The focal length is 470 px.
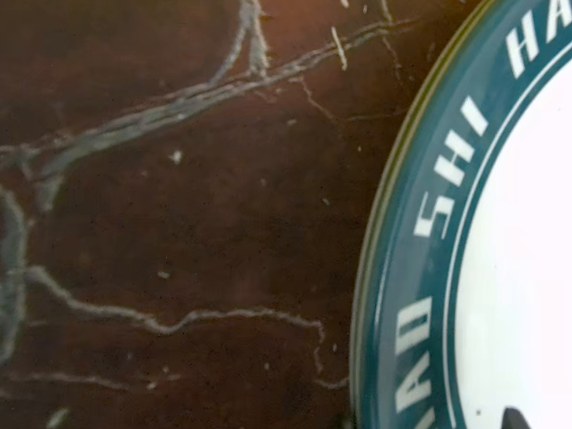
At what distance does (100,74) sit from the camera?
0.107m

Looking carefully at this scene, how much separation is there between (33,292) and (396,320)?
2.80 inches

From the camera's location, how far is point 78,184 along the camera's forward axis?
11.0 centimetres

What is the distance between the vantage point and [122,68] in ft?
0.350

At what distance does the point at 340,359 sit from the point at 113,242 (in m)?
0.056

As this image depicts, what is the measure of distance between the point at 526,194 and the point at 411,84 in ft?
0.126

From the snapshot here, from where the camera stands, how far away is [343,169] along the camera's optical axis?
114 millimetres

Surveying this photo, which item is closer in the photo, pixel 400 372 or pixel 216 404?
pixel 400 372

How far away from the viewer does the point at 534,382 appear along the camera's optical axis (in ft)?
0.377

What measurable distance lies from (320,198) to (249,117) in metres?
0.023

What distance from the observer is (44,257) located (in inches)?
4.38

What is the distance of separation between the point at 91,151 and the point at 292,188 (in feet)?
0.130

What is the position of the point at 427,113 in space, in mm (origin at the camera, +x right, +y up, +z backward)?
(25, 17, -81)

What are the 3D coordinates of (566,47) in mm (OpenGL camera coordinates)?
(63, 36, -93)

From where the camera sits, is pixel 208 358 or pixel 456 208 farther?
pixel 208 358

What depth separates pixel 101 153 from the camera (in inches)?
4.29

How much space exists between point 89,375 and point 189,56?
2.52 inches

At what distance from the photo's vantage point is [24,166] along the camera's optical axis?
0.355 feet

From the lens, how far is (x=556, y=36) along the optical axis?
0.090 meters

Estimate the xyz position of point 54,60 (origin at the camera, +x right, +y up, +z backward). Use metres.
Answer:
(-0.042, 0.028, -0.105)
